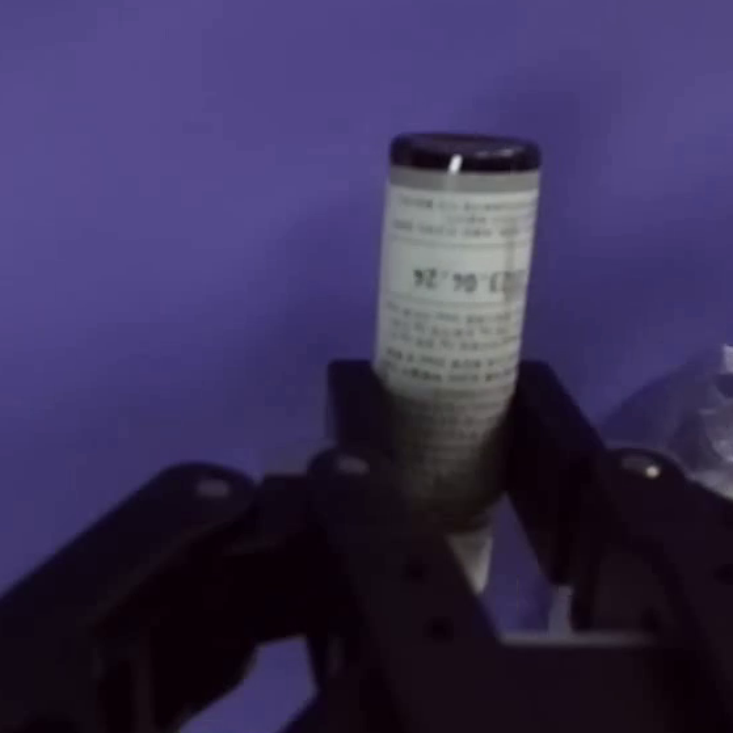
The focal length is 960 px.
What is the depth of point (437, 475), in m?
0.157
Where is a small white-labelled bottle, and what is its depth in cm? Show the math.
Pixel: (460, 260)
Edge pixels: (373, 352), (517, 367)
Size in pixels = sqrt((517 - 373)^2 + (367 - 352)^2) = 145 px
Actual size: about 2.3 cm
Depth = focal length * actual size / size in pixels = 960 * 2.3 / 145 = 15.2 cm
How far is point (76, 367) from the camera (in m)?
0.228
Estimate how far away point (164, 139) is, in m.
0.205
